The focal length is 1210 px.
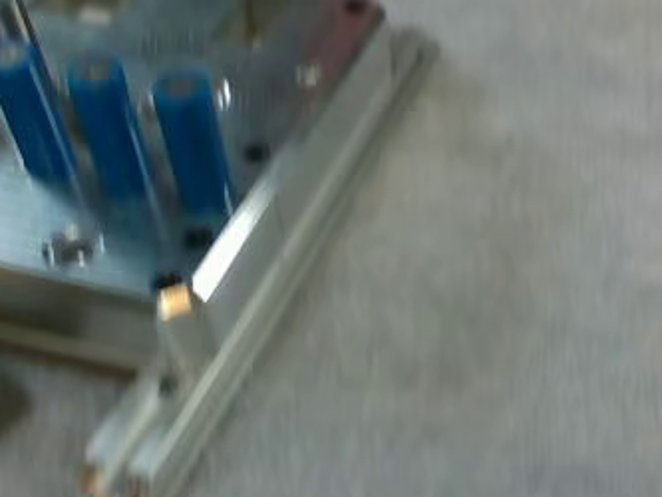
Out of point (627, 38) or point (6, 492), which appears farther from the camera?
point (627, 38)

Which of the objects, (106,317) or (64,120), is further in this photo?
(64,120)

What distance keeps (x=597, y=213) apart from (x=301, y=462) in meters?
0.160

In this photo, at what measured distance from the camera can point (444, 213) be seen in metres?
0.481

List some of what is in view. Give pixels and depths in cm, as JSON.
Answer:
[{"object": "blue cylinders", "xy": [112, 118], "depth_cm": 40.0}]

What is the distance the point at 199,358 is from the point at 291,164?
7.9 cm

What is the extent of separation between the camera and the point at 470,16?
57.9 centimetres

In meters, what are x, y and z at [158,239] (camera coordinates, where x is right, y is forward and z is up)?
(-0.056, 0.401, 0.003)

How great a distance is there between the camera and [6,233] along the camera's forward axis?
41.2 cm

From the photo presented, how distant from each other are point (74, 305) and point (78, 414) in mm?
48

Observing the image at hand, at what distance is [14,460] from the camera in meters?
0.413

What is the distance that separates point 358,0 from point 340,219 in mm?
88

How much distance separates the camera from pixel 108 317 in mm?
395

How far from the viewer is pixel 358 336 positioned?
0.437m

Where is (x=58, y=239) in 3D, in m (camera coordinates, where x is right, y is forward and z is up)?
(-0.089, 0.406, 0.003)

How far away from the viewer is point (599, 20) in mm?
566

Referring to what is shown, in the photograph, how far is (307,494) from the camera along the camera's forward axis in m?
0.390
